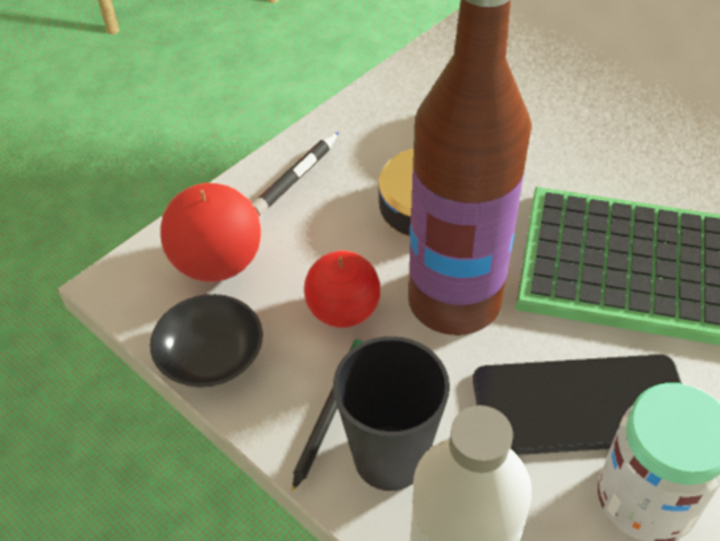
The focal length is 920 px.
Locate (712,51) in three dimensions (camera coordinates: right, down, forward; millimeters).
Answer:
(358, -222, 930)

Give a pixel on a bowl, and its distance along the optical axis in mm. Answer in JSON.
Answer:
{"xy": [205, 340], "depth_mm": 712}

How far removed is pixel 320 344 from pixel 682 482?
0.948 feet

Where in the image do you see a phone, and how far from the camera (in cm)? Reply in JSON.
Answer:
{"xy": [569, 398], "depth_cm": 66.8}

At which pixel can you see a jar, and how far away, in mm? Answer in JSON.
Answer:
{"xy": [666, 462], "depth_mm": 535}

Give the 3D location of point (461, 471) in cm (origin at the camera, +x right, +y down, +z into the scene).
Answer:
(5.0, 10.0, 45.3)

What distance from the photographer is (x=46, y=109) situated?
76.79 inches

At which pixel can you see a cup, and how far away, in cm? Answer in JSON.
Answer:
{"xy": [390, 402], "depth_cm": 64.1}

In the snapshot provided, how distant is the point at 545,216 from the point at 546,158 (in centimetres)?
9.0

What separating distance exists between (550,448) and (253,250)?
0.273m

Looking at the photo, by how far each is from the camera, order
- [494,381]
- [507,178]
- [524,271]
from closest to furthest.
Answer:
[507,178], [494,381], [524,271]

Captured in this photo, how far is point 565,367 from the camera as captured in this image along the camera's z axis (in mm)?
685

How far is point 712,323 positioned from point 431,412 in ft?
0.800

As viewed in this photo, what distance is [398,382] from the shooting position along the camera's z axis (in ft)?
2.049

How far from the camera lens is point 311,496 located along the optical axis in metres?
0.632

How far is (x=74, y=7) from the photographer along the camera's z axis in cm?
218.2

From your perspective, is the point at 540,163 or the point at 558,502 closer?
the point at 558,502

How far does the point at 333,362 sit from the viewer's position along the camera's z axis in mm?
701

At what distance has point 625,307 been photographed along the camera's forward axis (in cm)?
71.2

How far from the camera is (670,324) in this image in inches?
27.60

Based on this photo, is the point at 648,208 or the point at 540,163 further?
the point at 540,163
